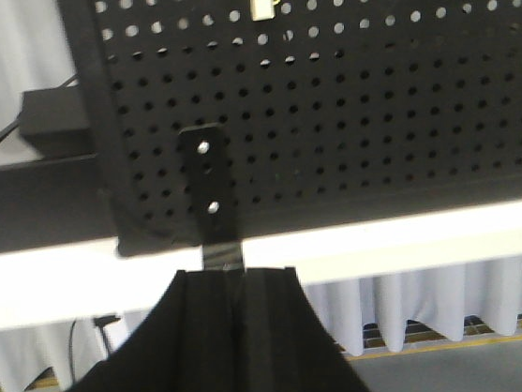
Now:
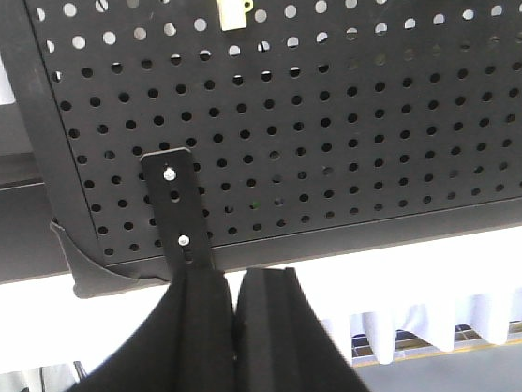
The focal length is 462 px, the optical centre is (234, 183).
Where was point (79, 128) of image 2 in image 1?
[128, 105]
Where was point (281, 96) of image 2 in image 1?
[302, 79]
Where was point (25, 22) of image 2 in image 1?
[88, 13]
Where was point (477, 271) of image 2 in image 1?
[475, 239]
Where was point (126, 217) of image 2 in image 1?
[164, 185]
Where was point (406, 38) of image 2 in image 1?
[412, 29]
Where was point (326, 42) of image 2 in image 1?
[342, 32]
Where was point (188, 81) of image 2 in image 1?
[223, 65]
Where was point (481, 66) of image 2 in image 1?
[479, 53]
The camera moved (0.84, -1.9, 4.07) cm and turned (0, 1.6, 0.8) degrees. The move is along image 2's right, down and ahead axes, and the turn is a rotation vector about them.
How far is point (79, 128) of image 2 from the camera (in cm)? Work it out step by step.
Same point in image 1: (128, 105)
Lens distortion: small
With the camera's turn undone = (128, 105) rotated by (0, -1.6, -0.8) degrees = (113, 106)
Disparity in x = 113 - 79 = 34 px
Pixels from centre = 113 - 234 = -121 px
Depth = (focal length * move right - pixels from centre * move ahead) / disparity = (462 * 0.84 - (-121) * 4.07) / 34 = (388.08 - (-492.47)) / 34 = 880.55 / 34 = 25.9 cm
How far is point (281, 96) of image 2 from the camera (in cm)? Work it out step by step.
Same point in image 1: (302, 79)
Lens distortion: small
With the camera's turn undone = (302, 79) rotated by (0, -1.6, -0.8) degrees = (287, 79)
Disparity in y = 79 - 96 = -17 px
Pixels from centre = 79 - 183 = -104 px
Depth = (focal length * move down - pixels from centre * move ahead) / disparity = (462 * (-1.9) - (-104) * 4.07) / (-17) = (-877.8 - (-423.28)) / (-17) = -454.52 / (-17) = 26.7 cm
